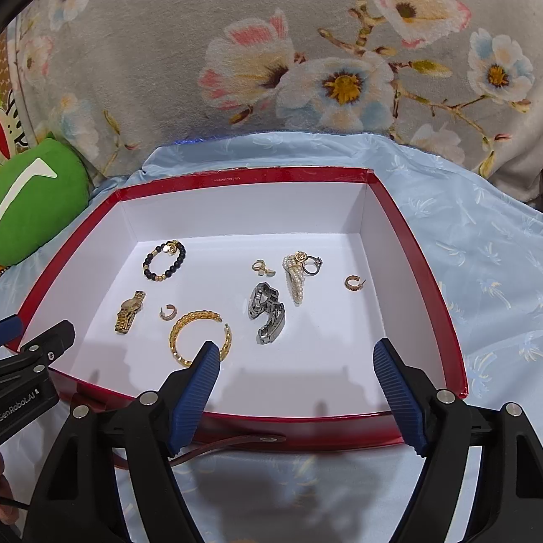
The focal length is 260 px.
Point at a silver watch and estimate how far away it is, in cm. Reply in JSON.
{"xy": [271, 309], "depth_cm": 23.3}
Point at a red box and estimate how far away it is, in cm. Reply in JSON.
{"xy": [420, 259], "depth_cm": 15.4}
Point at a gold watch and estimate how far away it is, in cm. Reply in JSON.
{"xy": [130, 312], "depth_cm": 23.2}
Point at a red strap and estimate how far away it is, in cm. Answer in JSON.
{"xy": [228, 442], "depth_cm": 13.3}
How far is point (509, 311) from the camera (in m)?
0.23
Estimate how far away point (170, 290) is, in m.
0.26
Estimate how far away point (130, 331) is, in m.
0.22
